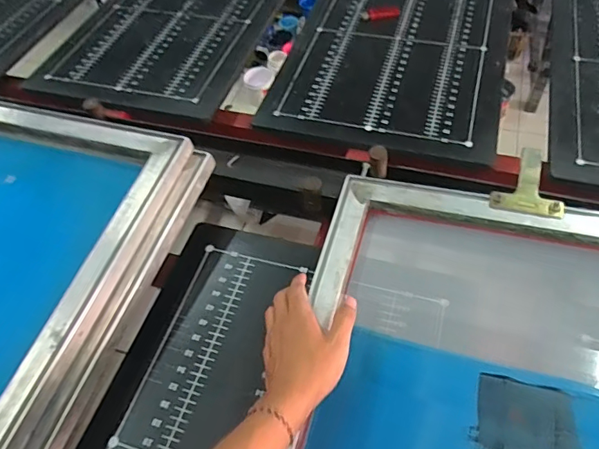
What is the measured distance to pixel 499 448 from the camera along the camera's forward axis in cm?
45.8

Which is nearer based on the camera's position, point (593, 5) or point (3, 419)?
point (3, 419)

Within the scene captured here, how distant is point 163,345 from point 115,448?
0.380ft

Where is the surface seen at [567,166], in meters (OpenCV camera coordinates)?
(0.391, -0.085, 0.670)

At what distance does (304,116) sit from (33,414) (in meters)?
0.54

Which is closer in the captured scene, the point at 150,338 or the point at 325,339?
the point at 325,339

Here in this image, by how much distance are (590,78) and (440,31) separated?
0.28 metres

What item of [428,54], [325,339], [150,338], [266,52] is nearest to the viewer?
[325,339]

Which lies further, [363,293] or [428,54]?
[428,54]

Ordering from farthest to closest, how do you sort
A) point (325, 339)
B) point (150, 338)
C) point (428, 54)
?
point (428, 54) > point (150, 338) > point (325, 339)

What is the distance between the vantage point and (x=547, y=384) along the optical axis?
47.7 centimetres

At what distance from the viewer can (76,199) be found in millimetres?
846

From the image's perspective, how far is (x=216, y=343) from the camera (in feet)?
1.92

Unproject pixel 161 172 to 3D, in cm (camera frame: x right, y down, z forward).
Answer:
(-17.2, -6.6, 59.9)

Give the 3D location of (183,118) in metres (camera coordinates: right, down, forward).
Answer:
(-0.198, -0.182, 0.810)

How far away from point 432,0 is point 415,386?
2.512 ft

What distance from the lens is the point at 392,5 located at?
916mm

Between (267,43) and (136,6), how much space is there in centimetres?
103.6

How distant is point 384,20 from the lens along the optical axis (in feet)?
2.93

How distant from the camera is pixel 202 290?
0.62 m

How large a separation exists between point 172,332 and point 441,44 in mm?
672

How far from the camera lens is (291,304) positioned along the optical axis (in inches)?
19.79

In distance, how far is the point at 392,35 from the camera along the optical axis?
0.87 m
